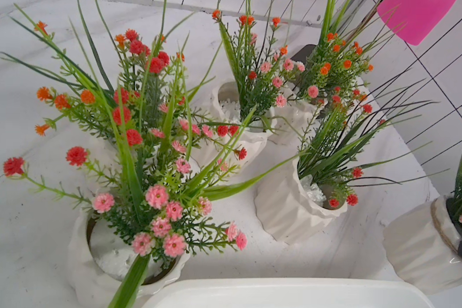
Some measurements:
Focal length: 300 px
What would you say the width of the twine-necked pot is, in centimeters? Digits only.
7.5

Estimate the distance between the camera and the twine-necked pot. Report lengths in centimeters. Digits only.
32.6

